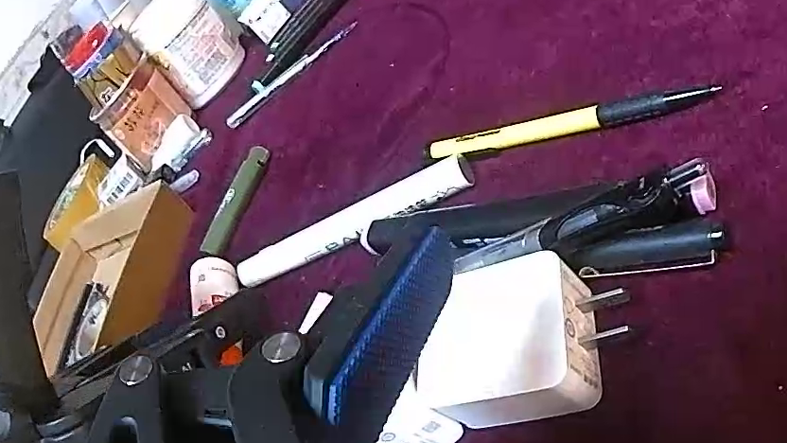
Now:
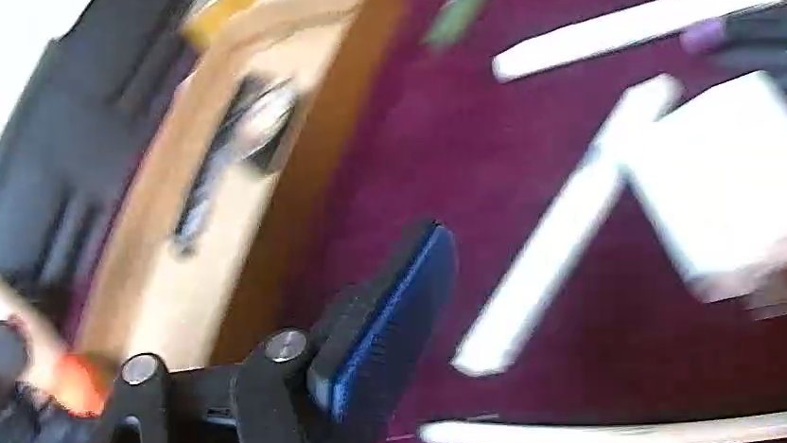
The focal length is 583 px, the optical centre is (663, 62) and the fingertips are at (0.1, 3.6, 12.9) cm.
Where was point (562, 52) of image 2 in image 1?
[284, 260]
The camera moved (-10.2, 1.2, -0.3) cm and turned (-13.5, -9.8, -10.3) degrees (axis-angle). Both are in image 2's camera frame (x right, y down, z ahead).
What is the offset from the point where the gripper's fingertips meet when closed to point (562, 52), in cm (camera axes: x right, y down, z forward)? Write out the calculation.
Match in image 1: (284, 260)
Lens distortion: too large to triangulate
Depth by eye: about 25.8 cm
Right of the camera = (x - centre x) * depth / focal length = (562 - 663) * 25.8 / 583 = -4.5 cm
Down from the camera = (y - centre y) * depth / focal length = (52 - 62) * 25.8 / 583 = -0.4 cm
From the fingertips = (right, down, depth) - fingertips = (-4.5, -0.4, 25.8) - (0.1, 3.6, 12.9) = (-4.6, -4.0, 12.9) cm
Is that point where the fingertips would close? no
